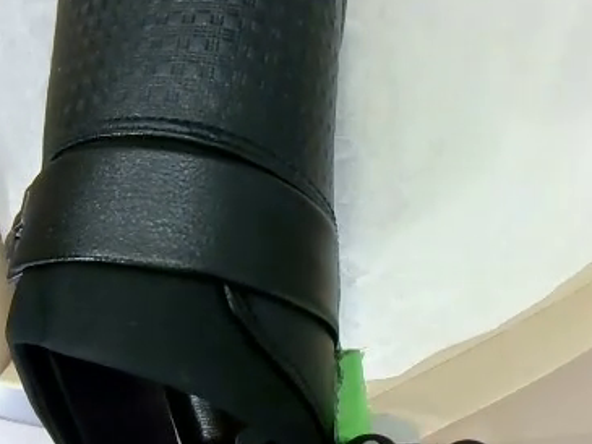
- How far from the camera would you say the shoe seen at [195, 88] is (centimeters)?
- The depth is 10 cm.
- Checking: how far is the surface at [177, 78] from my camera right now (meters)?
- 0.10 m from the camera.
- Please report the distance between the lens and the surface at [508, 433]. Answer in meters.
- That's 0.44 m.
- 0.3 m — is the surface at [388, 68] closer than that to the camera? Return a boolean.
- True
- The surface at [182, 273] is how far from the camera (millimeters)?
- Around 90 mm.
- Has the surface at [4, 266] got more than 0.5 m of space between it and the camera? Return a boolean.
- False
